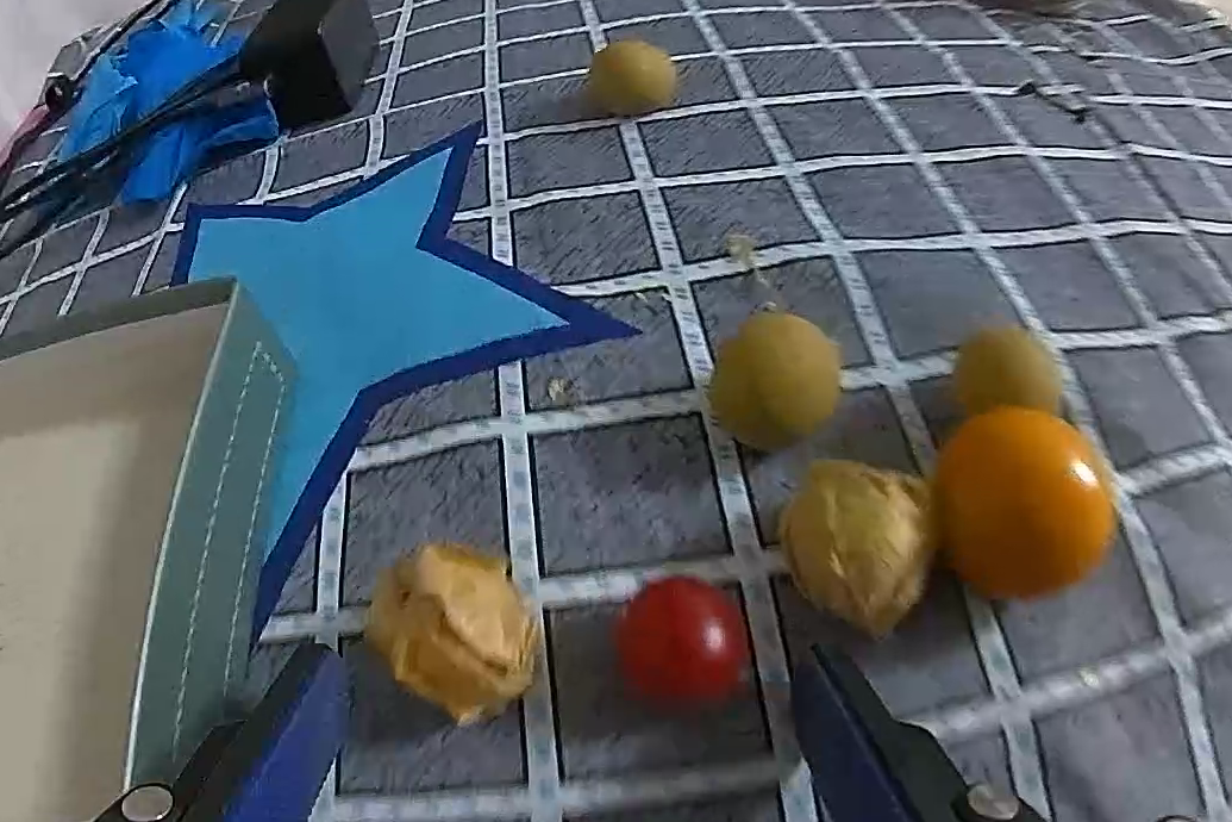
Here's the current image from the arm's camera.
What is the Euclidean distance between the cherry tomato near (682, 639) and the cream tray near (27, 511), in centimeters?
18.3 centimeters
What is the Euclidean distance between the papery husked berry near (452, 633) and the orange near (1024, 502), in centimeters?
9.5 centimeters
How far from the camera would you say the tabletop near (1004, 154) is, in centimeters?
18.7 centimeters
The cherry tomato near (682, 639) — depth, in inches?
4.4 inches
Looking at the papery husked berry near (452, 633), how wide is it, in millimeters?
25 millimeters
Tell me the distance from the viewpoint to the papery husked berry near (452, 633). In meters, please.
0.112 meters
